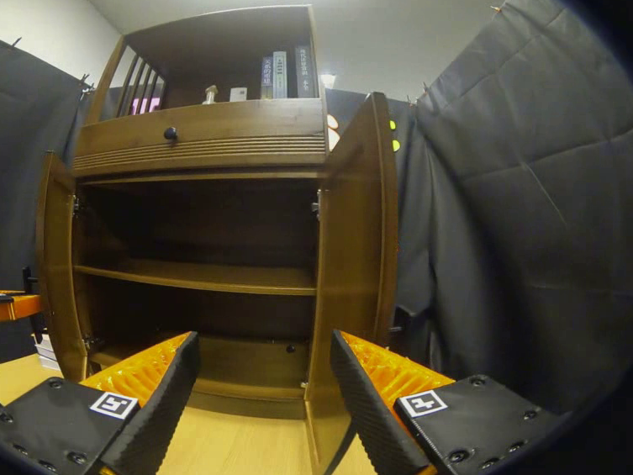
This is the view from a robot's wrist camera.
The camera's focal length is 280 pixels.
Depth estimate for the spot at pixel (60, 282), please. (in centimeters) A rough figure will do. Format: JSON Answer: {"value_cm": 35}
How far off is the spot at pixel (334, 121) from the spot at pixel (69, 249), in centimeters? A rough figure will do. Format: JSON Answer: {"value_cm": 125}
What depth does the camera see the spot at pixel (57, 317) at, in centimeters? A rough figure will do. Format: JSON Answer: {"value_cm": 32}
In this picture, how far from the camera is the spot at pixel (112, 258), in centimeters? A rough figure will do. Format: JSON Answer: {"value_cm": 56}
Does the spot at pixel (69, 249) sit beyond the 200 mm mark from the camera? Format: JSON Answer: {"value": true}
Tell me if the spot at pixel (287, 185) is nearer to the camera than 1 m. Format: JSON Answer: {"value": true}
